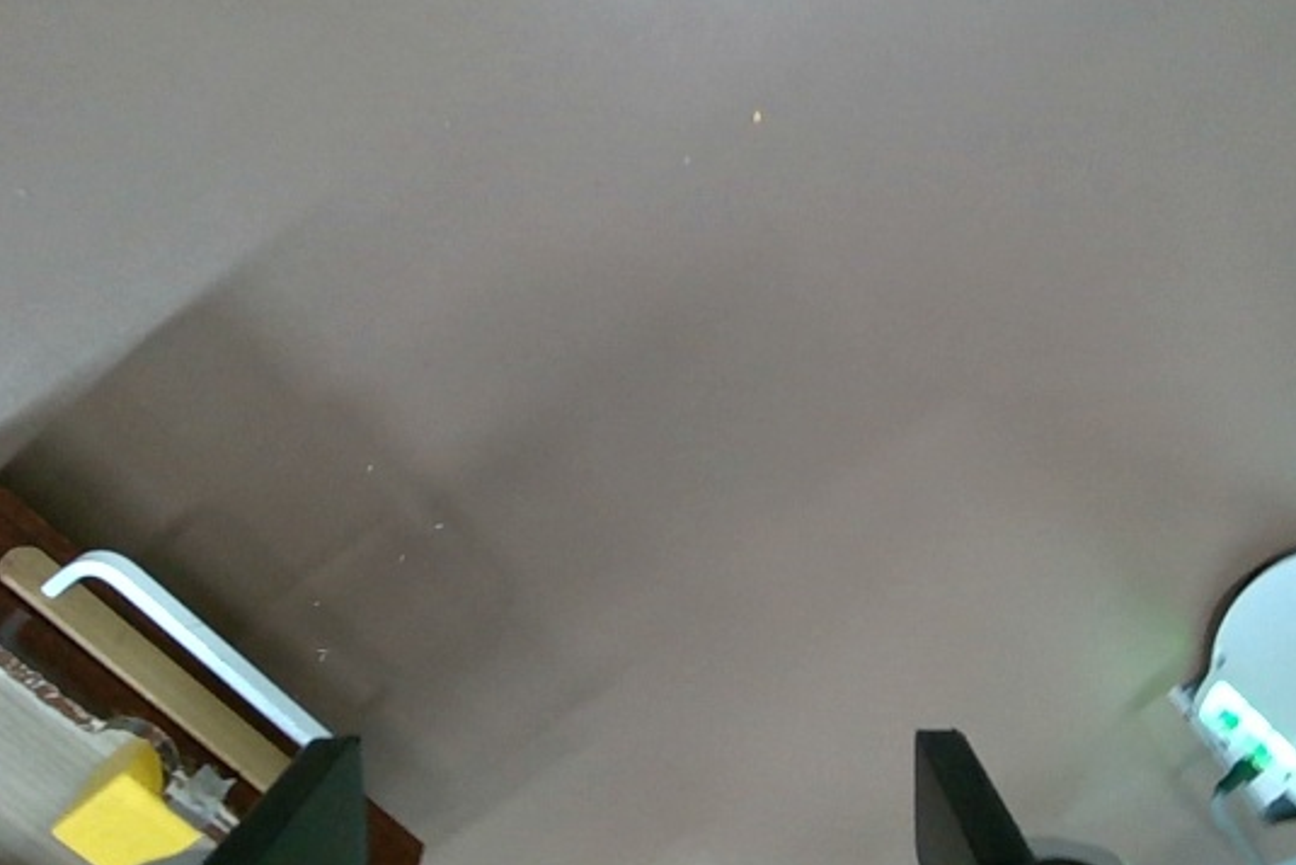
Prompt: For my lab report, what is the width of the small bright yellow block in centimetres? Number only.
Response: 5.2

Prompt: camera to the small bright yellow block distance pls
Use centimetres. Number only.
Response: 43.7

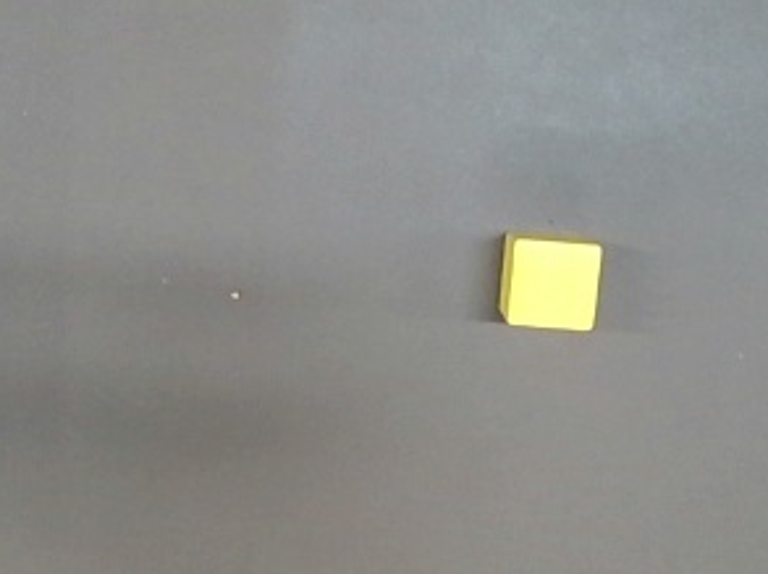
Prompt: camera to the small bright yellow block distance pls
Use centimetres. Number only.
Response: 57.2

